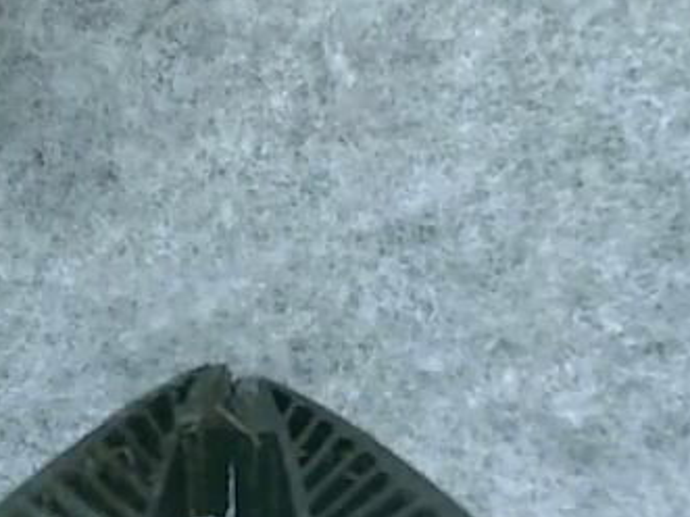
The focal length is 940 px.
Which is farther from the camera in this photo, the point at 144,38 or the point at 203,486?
the point at 144,38

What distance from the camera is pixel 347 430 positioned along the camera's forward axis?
111 mm

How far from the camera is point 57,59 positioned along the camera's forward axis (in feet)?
0.491

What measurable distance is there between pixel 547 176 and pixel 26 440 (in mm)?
87

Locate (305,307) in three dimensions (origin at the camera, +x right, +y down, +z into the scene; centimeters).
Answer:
(-0.6, 0.7, 13.9)

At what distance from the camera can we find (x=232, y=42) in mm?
144

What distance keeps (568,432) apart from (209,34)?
0.078 meters

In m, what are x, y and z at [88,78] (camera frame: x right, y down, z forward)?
(-0.040, -0.028, 0.148)

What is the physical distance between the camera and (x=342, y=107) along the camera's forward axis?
5.50 inches

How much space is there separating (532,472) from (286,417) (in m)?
0.038

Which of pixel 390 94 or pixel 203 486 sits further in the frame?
pixel 390 94

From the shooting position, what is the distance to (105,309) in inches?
5.69

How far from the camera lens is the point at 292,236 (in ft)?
0.458

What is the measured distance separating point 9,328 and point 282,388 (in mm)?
52

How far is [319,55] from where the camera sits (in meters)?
0.141

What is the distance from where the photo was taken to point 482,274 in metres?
0.134

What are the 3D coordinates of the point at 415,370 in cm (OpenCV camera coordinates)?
(1.0, 1.6, 13.5)

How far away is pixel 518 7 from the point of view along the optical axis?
0.136 m

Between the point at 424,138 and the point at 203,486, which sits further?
the point at 424,138

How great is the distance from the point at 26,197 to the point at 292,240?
4.4 cm
